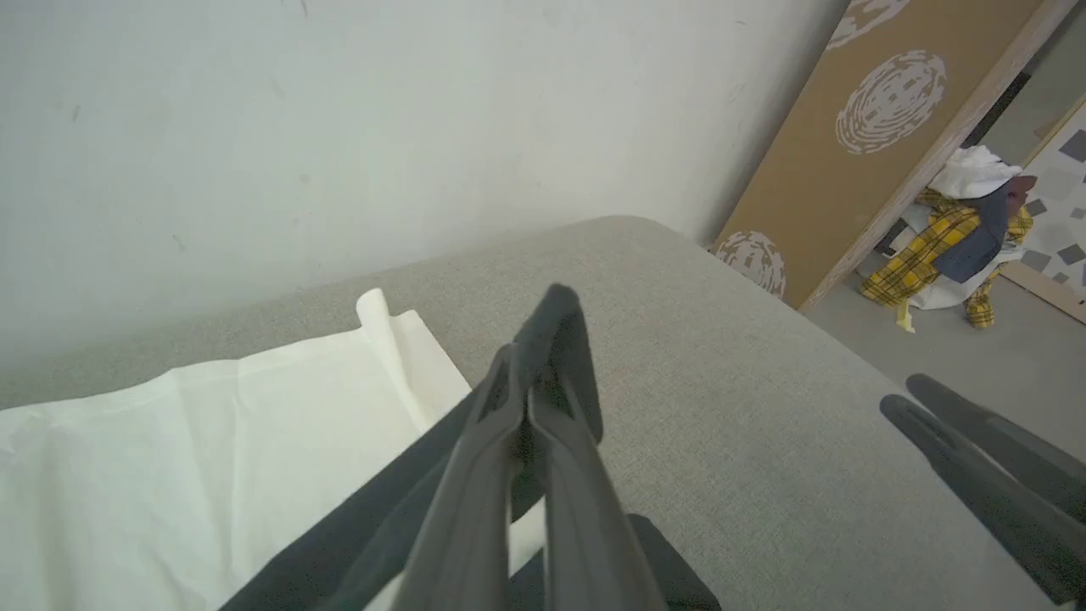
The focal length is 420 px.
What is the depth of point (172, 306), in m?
0.425
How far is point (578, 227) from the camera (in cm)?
54.9
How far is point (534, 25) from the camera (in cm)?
46.7
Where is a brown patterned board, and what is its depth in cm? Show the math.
Position in the image: (883, 136)
Endpoints: (817, 63), (940, 164)
Size in the image = √((940 - 817)² + (164 - 63)²) = 159 px
True size ≈ 28.2 cm
Distance from the camera = focal length × true size / size in the image = 420 × 28.2 / 159 = 74.5 cm
